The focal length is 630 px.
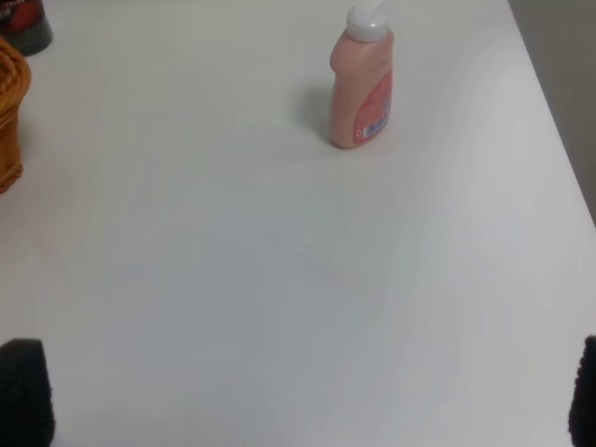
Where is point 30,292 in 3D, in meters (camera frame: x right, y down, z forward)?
(-0.176, 0.046, 0.420)

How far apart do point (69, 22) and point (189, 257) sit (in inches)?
12.33

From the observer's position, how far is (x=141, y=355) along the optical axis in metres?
0.387

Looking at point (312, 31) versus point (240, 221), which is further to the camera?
point (312, 31)

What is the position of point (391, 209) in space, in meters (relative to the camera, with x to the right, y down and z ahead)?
(0.068, -0.010, 0.454)

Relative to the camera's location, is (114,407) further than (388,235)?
No

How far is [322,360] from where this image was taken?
14.97 inches

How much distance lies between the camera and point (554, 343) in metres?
0.384

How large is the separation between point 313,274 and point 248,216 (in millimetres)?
69

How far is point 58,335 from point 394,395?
210 millimetres

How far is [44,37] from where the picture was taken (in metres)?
0.578

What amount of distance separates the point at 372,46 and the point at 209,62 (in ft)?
0.620

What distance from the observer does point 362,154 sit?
49.0 centimetres

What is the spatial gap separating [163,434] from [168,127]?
0.256m

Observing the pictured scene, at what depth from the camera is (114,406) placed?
36.7cm

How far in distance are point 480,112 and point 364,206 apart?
5.54 inches

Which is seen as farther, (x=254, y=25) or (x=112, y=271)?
(x=254, y=25)

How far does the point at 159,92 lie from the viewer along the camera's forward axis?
544 millimetres

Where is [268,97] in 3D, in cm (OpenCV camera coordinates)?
(-2.5, -10.7, 53.5)

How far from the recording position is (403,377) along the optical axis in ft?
1.223

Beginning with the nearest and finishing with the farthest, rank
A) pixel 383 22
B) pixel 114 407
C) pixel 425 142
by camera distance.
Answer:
pixel 114 407 < pixel 383 22 < pixel 425 142

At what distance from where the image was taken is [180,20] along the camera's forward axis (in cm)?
60.6

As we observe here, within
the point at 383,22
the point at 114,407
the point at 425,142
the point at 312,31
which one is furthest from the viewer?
the point at 312,31
